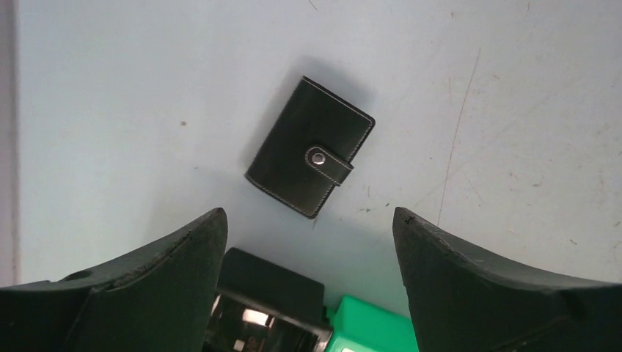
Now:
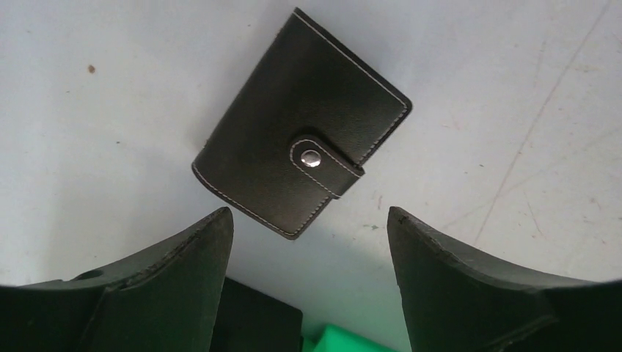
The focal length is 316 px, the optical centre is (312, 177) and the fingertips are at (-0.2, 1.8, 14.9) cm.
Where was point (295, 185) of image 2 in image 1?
[311, 178]
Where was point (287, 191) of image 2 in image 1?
[306, 182]
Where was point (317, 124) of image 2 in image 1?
[320, 137]
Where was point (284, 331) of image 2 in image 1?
[309, 301]
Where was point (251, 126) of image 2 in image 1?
[282, 143]
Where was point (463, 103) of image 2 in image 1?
[409, 120]
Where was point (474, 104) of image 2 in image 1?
[417, 119]
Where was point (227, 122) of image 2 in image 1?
[266, 144]
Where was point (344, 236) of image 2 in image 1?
[348, 217]
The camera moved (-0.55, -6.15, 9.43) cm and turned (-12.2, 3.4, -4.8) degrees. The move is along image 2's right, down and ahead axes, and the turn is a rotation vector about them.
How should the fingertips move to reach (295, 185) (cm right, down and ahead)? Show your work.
Match in image 1: (311, 178)
Lens distortion: small
Corrected for the turn = (311, 178) rotated by (12.2, -3.4, 4.8) degrees = (295, 109)
Disparity in y = 109 - 185 = -76 px
Pixels from centre = 109 - 177 = -68 px
Depth = (focal length * move down - pixels from centre * move ahead) / disparity = (316 * (-6.15) - (-68) * 9.43) / (-76) = (-1943.4 - (-641.24)) / (-76) = -1302.16 / (-76) = 17.1 cm
Right of the camera = (x - centre x) * depth / focal length = (295 - 312) * 17.1 / 316 = -0.9 cm
Down from the camera = (y - centre y) * depth / focal length = (185 - 177) * 17.1 / 316 = 0.4 cm
From the fingertips = (right, down, depth) - fingertips = (-0.9, 0.4, 17.1) - (-0.2, 1.8, 14.9) = (-0.7, -1.4, 2.2) cm
Between the fingers? no
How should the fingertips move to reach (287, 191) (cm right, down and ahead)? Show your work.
Match in image 1: (306, 182)
Lens distortion: small
Corrected for the turn = (306, 182) rotated by (12.2, -3.4, 4.8) degrees = (289, 113)
Disparity in y = 113 - 191 = -78 px
Pixels from centre = 113 - 177 = -64 px
Depth = (focal length * move down - pixels from centre * move ahead) / disparity = (316 * (-6.15) - (-64) * 9.43) / (-78) = (-1943.4 - (-603.52)) / (-78) = -1339.88 / (-78) = 17.2 cm
Right of the camera = (x - centre x) * depth / focal length = (287 - 312) * 17.2 / 316 = -1.4 cm
Down from the camera = (y - centre y) * depth / focal length = (191 - 177) * 17.2 / 316 = 0.8 cm
From the fingertips = (right, down, depth) - fingertips = (-1.4, 0.8, 17.2) - (-0.2, 1.8, 14.9) = (-1.2, -1.0, 2.3) cm
Between the fingers? no
